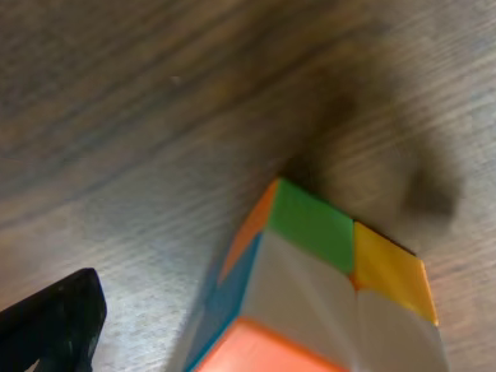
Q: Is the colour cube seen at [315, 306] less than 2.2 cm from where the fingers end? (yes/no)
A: Yes.
